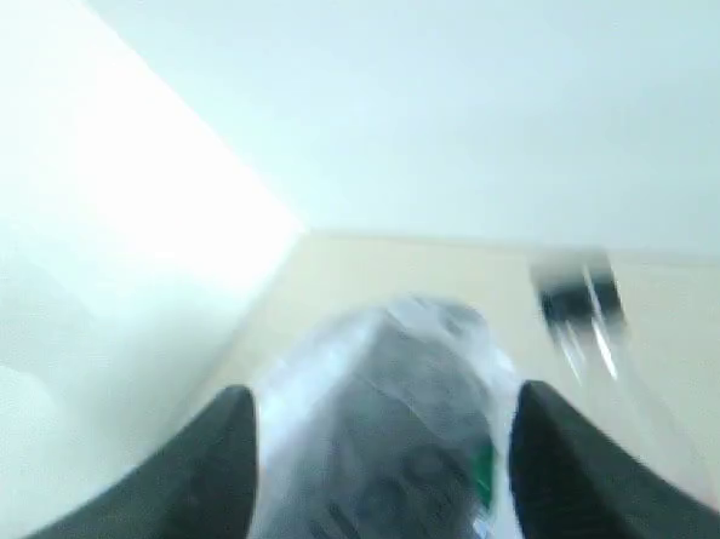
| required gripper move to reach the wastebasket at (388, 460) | right 0 centimetres, then down 21 centimetres, then forward 25 centimetres |
